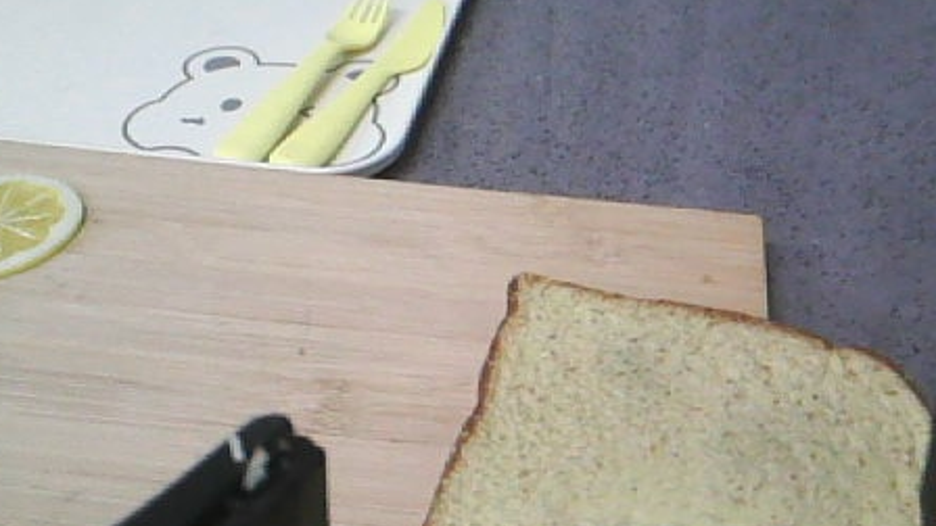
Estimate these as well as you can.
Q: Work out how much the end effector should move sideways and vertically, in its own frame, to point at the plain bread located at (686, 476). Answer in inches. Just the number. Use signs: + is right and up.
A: (+0.8, -4.2)
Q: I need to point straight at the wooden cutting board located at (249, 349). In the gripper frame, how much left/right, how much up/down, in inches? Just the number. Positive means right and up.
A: (-4.7, -3.8)
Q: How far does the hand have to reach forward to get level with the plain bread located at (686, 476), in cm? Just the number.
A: 15.0
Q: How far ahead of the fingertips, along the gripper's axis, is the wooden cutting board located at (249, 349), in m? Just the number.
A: 0.205
